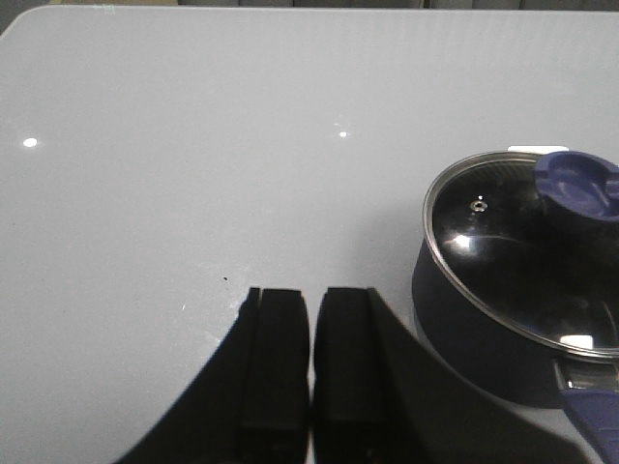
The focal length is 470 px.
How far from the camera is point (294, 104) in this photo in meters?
0.576

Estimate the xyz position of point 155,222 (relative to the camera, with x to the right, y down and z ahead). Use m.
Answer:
(-0.141, 0.011, 0.434)

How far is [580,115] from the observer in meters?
0.576

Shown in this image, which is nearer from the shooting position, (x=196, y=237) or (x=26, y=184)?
(x=196, y=237)

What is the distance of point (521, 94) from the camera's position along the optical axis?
607mm

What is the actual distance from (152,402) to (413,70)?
0.514 meters

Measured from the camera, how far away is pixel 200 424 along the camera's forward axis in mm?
68

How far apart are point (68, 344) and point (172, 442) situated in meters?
0.332

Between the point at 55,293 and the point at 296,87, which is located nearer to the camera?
the point at 55,293

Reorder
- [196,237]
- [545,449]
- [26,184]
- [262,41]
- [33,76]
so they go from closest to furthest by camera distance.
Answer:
[545,449] → [196,237] → [26,184] → [33,76] → [262,41]

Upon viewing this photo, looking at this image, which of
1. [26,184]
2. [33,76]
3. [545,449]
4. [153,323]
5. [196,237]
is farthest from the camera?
[33,76]

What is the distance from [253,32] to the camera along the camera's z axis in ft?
2.310

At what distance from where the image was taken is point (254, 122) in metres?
0.548

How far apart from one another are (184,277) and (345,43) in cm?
44.7

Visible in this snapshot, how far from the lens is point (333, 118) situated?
559 mm

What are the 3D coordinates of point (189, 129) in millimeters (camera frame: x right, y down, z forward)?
(-136, -92, 535)

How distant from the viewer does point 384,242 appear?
422mm

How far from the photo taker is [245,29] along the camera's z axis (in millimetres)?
711

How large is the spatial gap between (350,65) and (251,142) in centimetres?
21.2

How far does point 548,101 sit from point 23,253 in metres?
0.600

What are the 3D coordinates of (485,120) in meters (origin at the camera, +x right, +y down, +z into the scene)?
(0.207, -0.107, 0.564)

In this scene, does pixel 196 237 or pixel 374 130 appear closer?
pixel 196 237

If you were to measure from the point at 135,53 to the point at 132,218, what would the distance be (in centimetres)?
31.5
